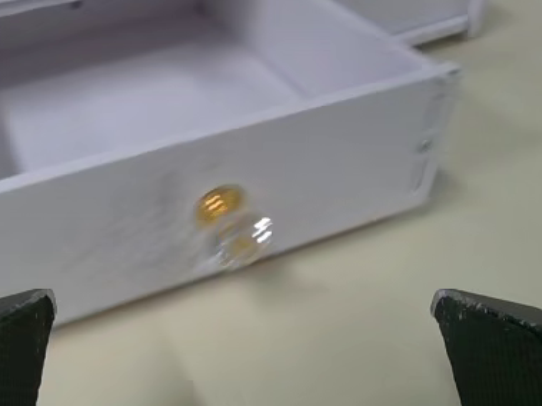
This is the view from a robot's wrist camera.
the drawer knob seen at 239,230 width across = 1.8 cm
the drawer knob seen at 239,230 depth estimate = 16.6 cm
